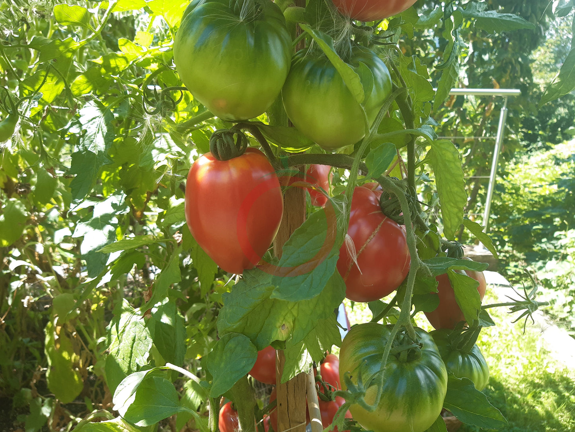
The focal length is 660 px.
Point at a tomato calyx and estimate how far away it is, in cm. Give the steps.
Pixel: (463, 337)
Edges: (449, 347), (480, 325)
Apparent size = sqrt((480 - 449)**2 + (347 - 325)**2) = 38 px
Physical size ~ 4.2 cm
Depth = focal length * physical size / apparent size = 660 * 4.2 / 38 = 72.9 cm
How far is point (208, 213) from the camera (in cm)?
59.1
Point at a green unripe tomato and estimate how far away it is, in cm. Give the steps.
Pixel: (333, 97)
Edges: (285, 108), (391, 83)
Apparent size = sqrt((391 - 285)**2 + (108 - 83)**2) = 109 px
Physical size ~ 9.3 cm
Depth = focal length * physical size / apparent size = 660 * 9.3 / 109 = 56.3 cm
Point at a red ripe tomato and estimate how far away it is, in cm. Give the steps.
Pixel: (233, 208)
Edges: (231, 159), (237, 273)
Apparent size = sqrt((237 - 231)**2 + (273 - 159)**2) = 114 px
Physical size ~ 10.2 cm
Depth = focal length * physical size / apparent size = 660 * 10.2 / 114 = 59.1 cm
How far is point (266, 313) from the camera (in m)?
0.582
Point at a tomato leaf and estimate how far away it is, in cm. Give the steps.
Pixel: (275, 311)
Edges: (218, 314), (338, 305)
Apparent size = sqrt((338 - 218)**2 + (314 - 305)**2) = 120 px
Physical size ~ 10.4 cm
Depth = focal length * physical size / apparent size = 660 * 10.4 / 120 = 57.2 cm
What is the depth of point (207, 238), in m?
0.598
